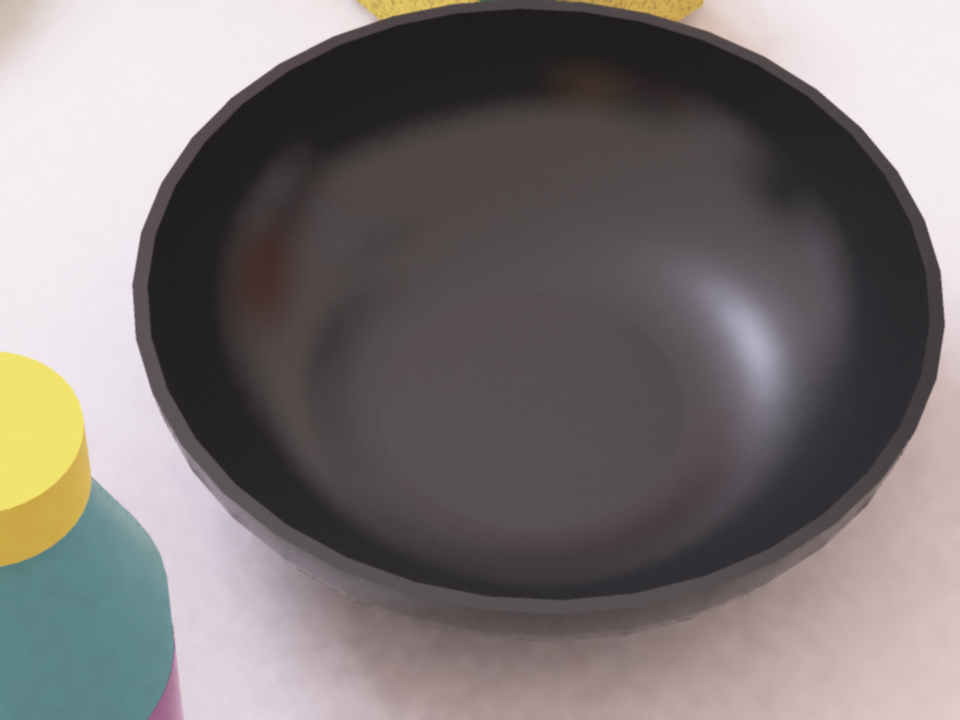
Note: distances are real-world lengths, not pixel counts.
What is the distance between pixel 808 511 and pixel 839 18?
0.537 ft

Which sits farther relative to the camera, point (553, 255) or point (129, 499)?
point (553, 255)

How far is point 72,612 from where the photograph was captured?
0.416 m

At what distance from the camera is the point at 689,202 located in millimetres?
609

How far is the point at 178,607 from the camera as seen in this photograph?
556 millimetres

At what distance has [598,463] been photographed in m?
0.576

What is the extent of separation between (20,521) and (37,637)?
2.4cm

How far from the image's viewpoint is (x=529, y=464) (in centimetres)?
57.6

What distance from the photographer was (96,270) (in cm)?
61.2

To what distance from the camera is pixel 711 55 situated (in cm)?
59.9

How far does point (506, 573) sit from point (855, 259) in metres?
0.100

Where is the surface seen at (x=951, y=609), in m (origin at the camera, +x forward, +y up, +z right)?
(0.560, -0.050, 0.094)

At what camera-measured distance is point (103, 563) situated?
0.420 meters

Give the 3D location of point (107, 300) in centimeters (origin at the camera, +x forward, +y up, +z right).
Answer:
(60.7, 1.3, -8.1)

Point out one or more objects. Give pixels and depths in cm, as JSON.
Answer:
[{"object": "bowl", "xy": [537, 317], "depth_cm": 60.1}]

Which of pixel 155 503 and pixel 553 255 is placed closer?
pixel 155 503

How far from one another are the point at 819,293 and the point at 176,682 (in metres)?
0.193
